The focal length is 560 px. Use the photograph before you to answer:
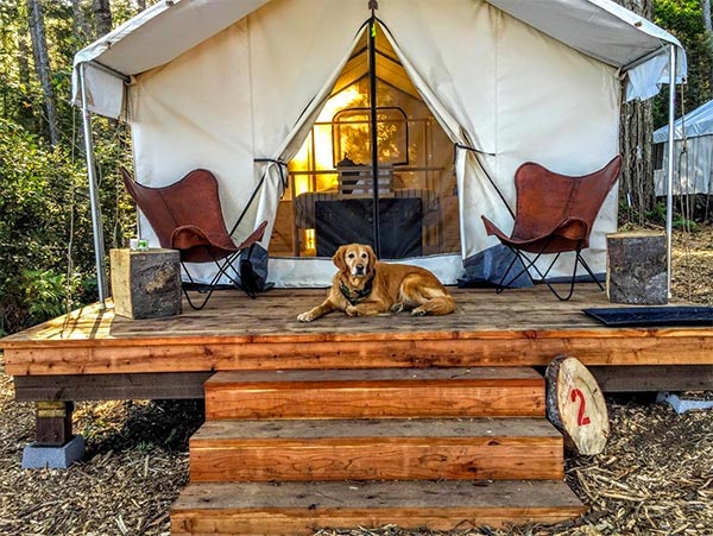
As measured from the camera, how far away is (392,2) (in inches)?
159

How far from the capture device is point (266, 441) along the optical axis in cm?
206

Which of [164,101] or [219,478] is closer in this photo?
[219,478]

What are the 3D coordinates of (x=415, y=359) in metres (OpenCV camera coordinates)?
(0.26, 0.41, 2.49)

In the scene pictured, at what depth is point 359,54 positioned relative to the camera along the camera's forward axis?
4.24 metres

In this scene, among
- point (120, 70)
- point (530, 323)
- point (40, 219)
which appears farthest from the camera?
point (40, 219)

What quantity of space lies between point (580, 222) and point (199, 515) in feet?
7.91

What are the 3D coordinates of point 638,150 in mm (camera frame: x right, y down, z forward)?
(3986, -1661, 7859)

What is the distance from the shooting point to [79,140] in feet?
24.4

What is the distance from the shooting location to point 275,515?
183cm

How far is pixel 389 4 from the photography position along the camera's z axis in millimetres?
4051

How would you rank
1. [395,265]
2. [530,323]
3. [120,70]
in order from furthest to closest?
[120,70] → [395,265] → [530,323]

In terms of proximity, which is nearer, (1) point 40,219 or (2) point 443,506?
(2) point 443,506

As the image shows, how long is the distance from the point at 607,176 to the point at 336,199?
193 cm

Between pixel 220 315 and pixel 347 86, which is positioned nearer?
pixel 220 315

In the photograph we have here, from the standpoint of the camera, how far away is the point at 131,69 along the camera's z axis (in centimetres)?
393

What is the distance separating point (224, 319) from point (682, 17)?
16.0 m

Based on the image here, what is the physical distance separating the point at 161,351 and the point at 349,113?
8.18 ft

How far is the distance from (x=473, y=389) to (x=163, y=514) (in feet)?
4.23

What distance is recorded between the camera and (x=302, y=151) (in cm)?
433

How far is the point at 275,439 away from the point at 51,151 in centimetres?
563

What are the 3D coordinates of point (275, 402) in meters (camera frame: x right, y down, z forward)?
(-0.33, 0.55, 2.29)

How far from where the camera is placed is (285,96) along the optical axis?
4141 mm
